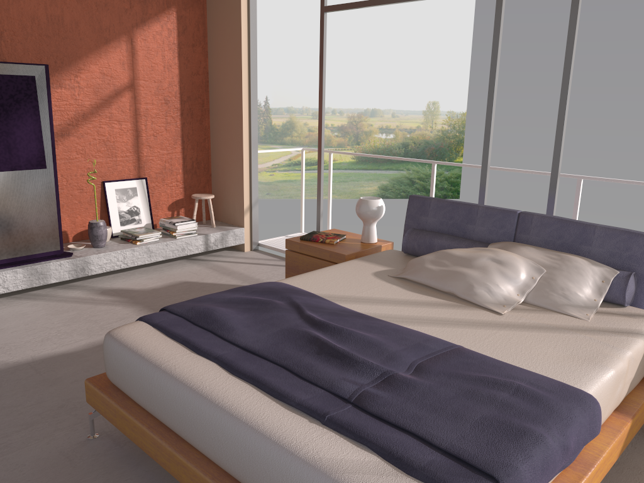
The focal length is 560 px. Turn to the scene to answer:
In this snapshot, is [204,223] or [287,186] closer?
[204,223]

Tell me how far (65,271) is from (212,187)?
6.69ft

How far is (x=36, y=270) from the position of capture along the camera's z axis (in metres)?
4.52

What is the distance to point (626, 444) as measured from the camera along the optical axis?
238 cm

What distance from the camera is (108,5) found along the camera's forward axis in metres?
5.12

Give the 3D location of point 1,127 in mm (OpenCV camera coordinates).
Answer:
(-2468, -874, 4296)

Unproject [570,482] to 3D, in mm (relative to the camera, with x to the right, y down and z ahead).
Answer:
(886, 857, 1987)

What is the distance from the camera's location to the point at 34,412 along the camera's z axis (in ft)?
9.57

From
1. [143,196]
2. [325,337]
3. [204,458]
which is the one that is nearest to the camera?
[204,458]

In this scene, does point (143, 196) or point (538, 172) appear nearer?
point (538, 172)

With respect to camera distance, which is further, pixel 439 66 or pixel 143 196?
pixel 439 66

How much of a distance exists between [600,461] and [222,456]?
1.42 metres

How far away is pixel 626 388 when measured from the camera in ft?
8.09

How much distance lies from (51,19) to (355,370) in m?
4.35

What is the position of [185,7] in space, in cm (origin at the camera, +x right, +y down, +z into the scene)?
(-139, -238, 568)

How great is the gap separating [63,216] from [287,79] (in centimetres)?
1790

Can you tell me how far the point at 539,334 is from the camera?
103 inches

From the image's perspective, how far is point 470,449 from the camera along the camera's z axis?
1.68m

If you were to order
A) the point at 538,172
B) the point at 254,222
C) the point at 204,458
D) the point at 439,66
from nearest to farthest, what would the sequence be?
the point at 204,458, the point at 538,172, the point at 254,222, the point at 439,66

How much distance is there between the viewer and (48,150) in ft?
15.0

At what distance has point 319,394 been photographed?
2006 millimetres

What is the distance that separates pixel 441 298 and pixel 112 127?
3787 mm

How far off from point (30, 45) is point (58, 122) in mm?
664
